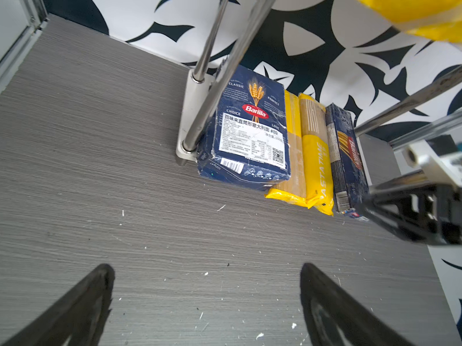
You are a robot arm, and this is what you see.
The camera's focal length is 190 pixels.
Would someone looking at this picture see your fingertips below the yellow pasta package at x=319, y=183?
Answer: yes
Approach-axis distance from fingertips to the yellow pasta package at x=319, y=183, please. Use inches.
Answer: 10.3 in
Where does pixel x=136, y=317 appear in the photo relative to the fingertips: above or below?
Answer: below
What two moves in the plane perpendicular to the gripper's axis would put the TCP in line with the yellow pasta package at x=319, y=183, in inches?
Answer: 9.0 in right; 4.3 in down
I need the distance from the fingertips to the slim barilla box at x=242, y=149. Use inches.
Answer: 8.9 in
